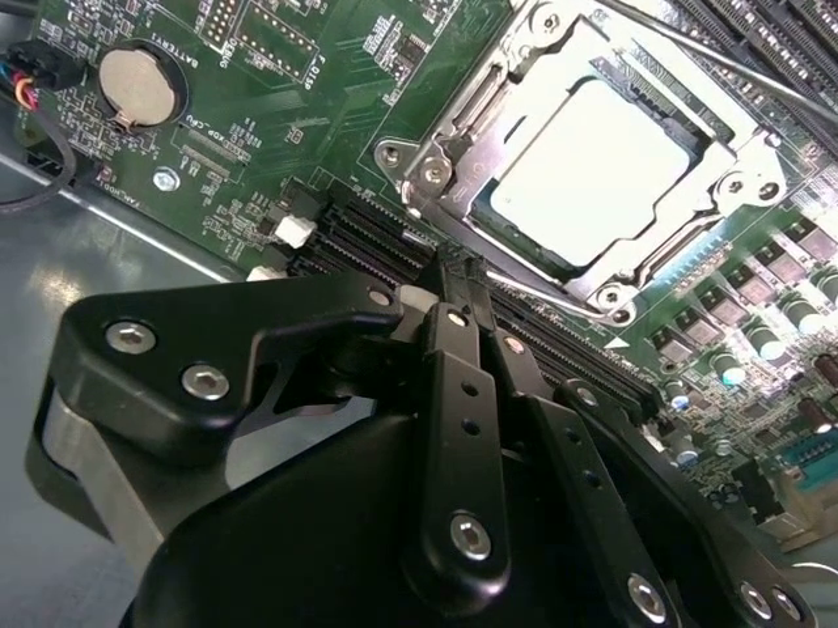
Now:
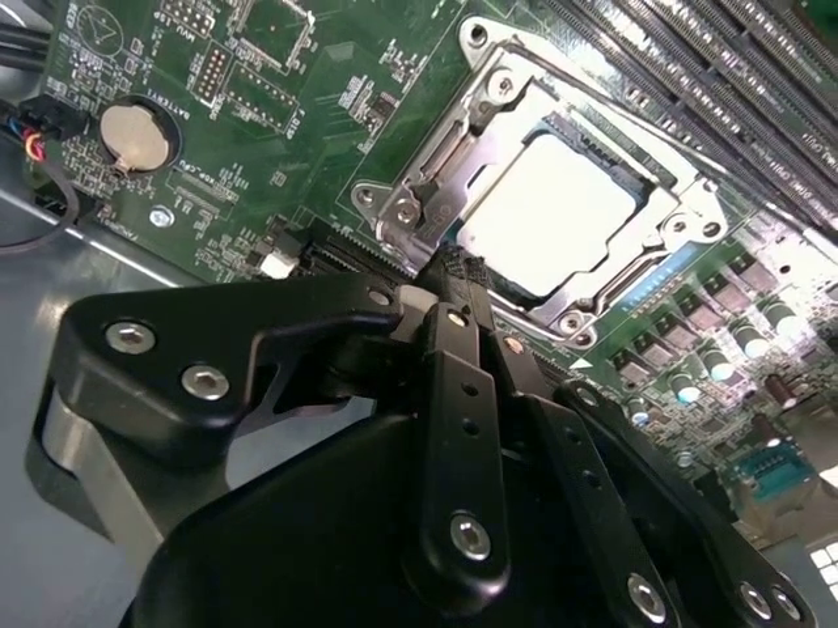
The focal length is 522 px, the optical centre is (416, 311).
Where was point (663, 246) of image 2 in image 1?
[715, 210]
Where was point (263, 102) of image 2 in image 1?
[279, 47]
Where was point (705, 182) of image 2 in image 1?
[766, 136]
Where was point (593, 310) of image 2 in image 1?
[635, 283]
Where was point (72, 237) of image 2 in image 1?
[68, 201]
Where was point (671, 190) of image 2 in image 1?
[728, 145]
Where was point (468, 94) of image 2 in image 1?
[508, 34]
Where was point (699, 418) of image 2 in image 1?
[742, 402]
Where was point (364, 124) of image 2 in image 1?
[391, 72]
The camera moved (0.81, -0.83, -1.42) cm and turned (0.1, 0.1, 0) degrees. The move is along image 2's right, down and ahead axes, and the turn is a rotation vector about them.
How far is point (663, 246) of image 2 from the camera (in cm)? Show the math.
Match in image 1: (715, 210)
Lens distortion: small
Corrected for the turn = (715, 210) rotated by (-0.1, -0.1, 0) degrees = (714, 211)
Shift in x = 714 - 663 = 51 px
Pixels from centre = 714 - 416 = 298 px
Depth = (focal length · move right - pixels from centre · move ahead) / shift = (522 · 0.81 - 298 · (-1.42)) / 51 = (422.82 - (-423.16)) / 51 = 845.98 / 51 = 16.6 cm
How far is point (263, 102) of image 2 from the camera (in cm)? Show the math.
Match in image 1: (279, 47)
Lens distortion: small
Corrected for the turn = (279, 47) rotated by (-0.1, -0.1, 0) degrees = (278, 48)
Shift in y = 48 - 102 = -54 px
Pixels from centre = 48 - 311 = -263 px
Depth = (focal length · move down - pixels from centre · move ahead) / shift = (522 · (-0.83) - (-263) · (-1.42)) / (-54) = (-433.26 - 373.46) / (-54) = -806.72 / (-54) = 14.9 cm
